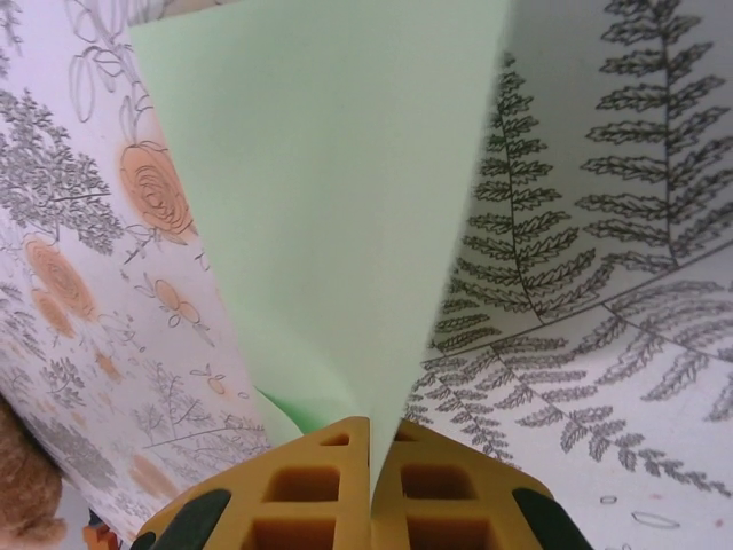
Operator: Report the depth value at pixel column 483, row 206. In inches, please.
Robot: 3.1 in, roughly.
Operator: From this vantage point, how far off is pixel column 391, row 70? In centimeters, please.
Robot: It's roughly 7.2 cm from the lens.
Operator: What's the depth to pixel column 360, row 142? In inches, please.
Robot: Approximately 3.2 in.
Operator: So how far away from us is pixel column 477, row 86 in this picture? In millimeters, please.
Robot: Somewhere near 67 mm.
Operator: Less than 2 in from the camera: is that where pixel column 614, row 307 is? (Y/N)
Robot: N
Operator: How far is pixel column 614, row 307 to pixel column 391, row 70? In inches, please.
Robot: I get 2.1 in.
